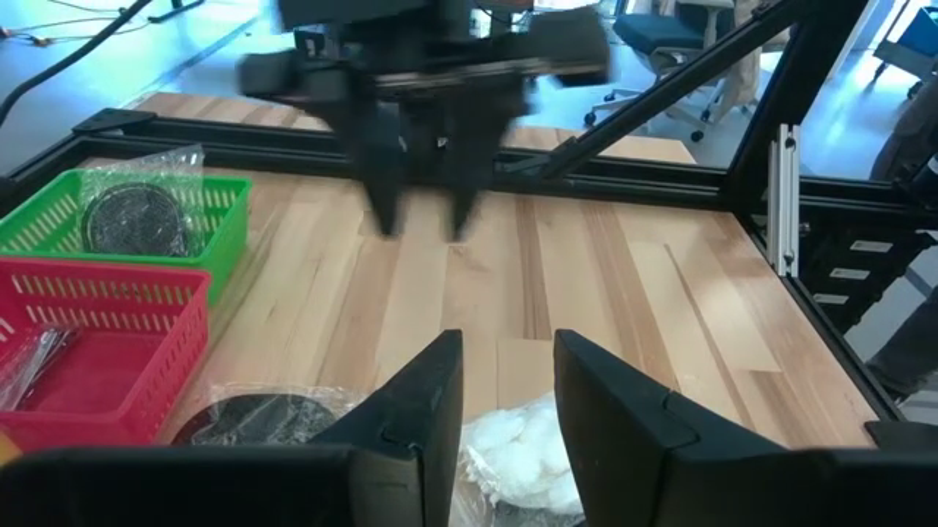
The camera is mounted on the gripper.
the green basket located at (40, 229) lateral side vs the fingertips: Left
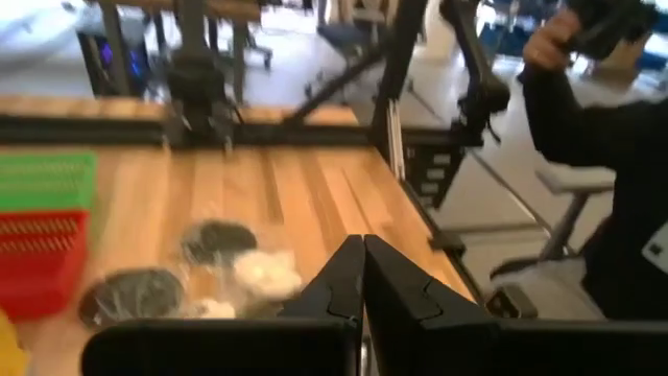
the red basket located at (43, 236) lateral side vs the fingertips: Left
